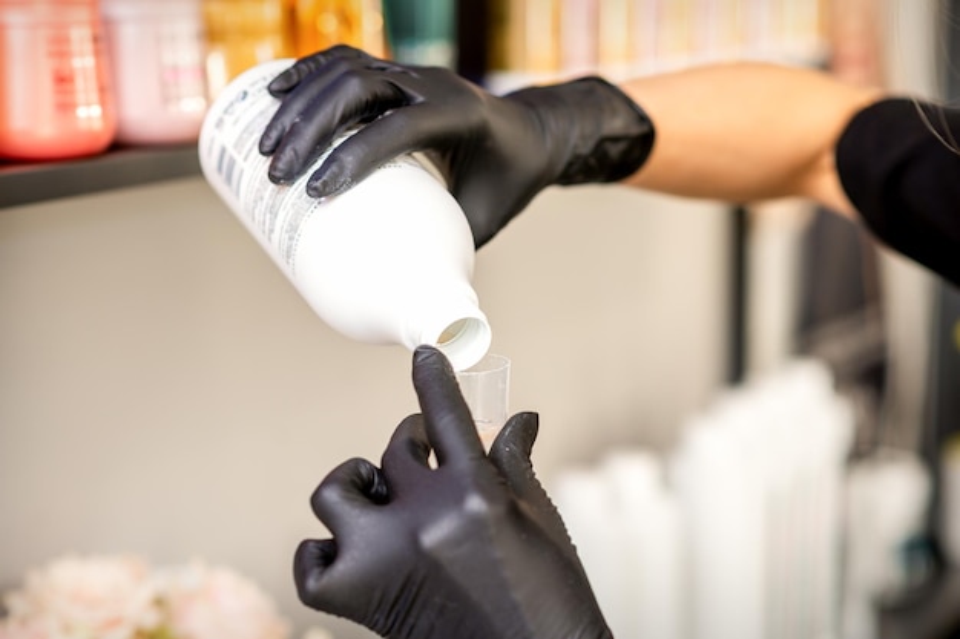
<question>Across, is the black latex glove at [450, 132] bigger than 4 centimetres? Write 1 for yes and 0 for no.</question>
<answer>1</answer>
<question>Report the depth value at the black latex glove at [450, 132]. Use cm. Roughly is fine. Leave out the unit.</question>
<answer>89</answer>
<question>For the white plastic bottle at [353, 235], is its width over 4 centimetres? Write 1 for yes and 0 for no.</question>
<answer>1</answer>
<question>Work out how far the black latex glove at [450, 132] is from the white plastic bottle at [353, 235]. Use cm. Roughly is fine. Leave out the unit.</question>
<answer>11</answer>
